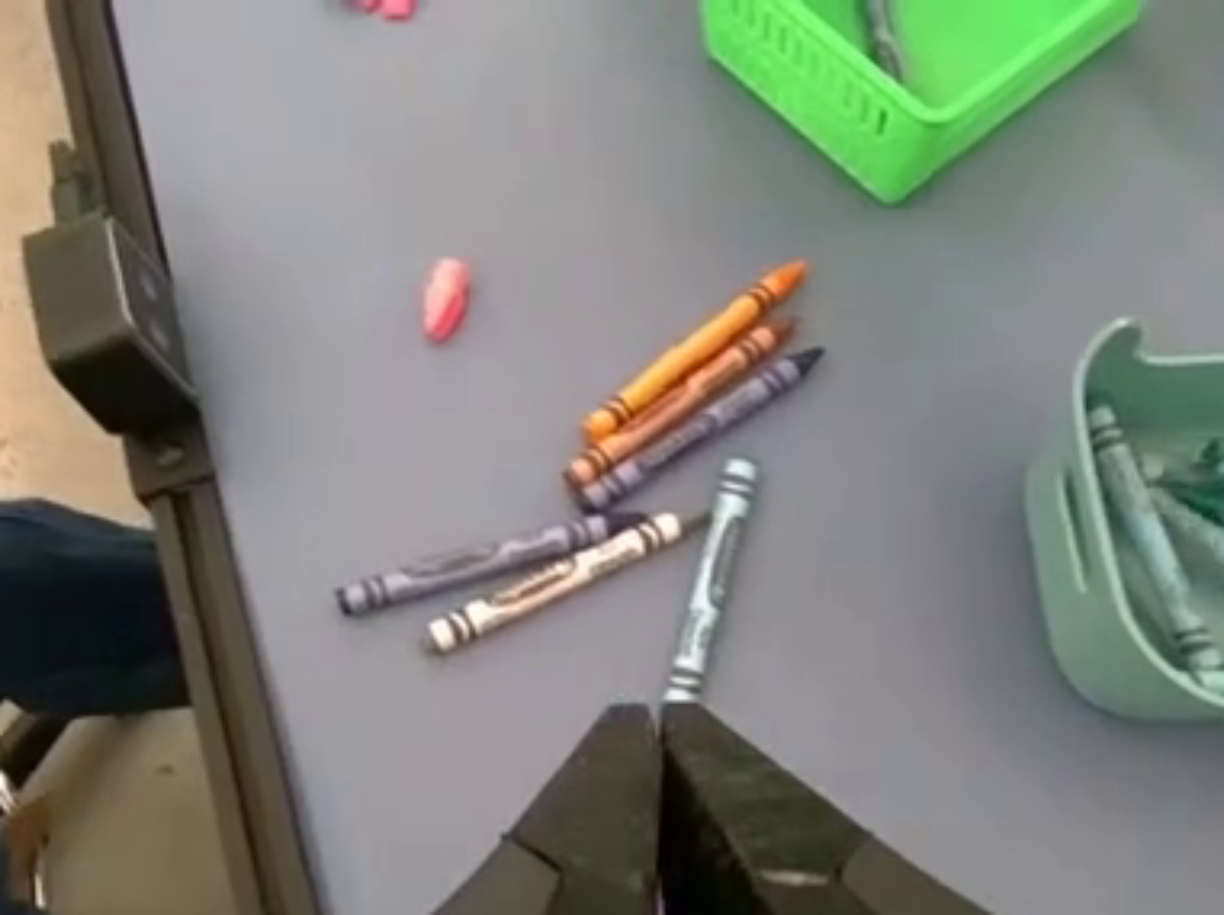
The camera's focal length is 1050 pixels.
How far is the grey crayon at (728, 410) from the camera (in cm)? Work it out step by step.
Physical size ≈ 8.9 cm
Edges: (586, 506), (818, 351)
Size in the image = sqrt((818 - 586)^2 + (506 - 351)^2) = 279 px
Distance = focal length * physical size / size in the image = 1050 * 8.9 / 279 = 33.5 cm
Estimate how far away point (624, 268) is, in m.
0.340
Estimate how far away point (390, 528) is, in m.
0.312
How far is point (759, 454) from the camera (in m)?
0.318
